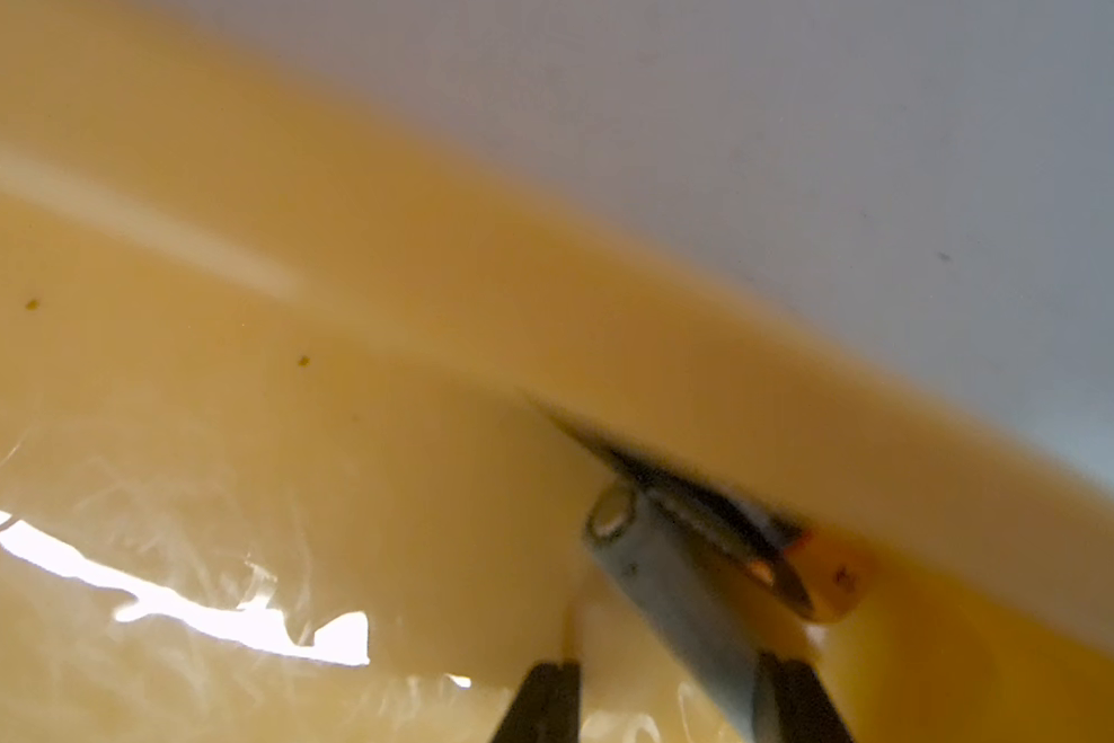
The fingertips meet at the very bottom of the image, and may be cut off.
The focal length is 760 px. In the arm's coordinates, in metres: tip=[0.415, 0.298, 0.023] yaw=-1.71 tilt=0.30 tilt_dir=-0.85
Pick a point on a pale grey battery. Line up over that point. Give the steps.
Pale grey battery: pixel (638, 540)
Where the gripper would land: (649, 663)
Offset right in the image ≈ -0.002 m
Offset up in the image ≈ 0.020 m
Image right, in the arm's axes = (cos(yaw), sin(yaw)) = (cos(-1.71), sin(-1.71)) = (-0.139, -0.990)
Image up, in the arm's axes = (-sin(yaw), cos(yaw)) = (0.990, -0.139)
Move = offset right × image right + offset up × image up = -0.002 × (-0.139, -0.990) + 0.020 × (0.990, -0.139) = (0.020, -0.001) m
Target = tip + move = (0.415, 0.298) + (0.020, -0.001) = (0.435, 0.297) m
Length of the move = √(0.020² + (-0.001)²) = 0.02002 m
Lined up already (within 0.02 m)? 0.02002 ≥ 0.02, so no
